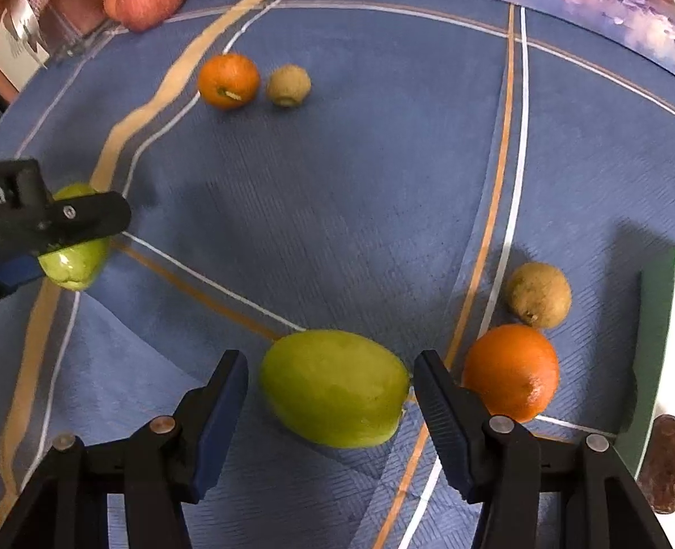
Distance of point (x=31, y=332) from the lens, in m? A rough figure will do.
0.16
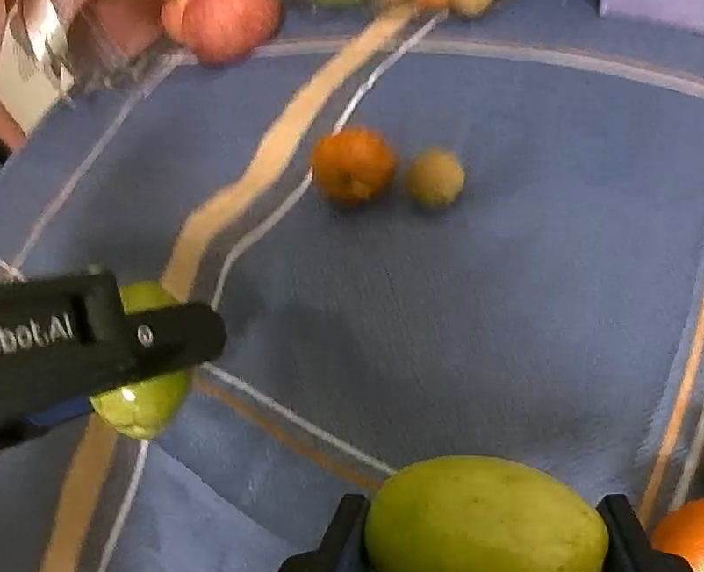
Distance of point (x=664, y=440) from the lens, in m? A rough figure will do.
0.14
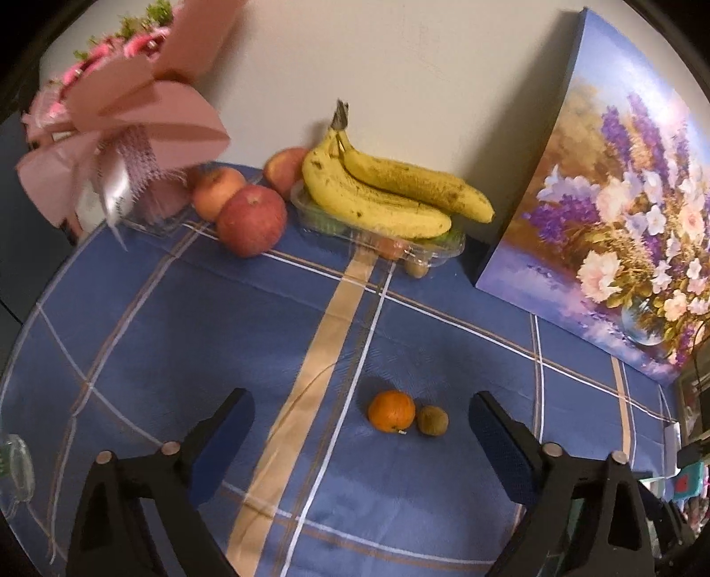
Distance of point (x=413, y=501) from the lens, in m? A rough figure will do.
0.17
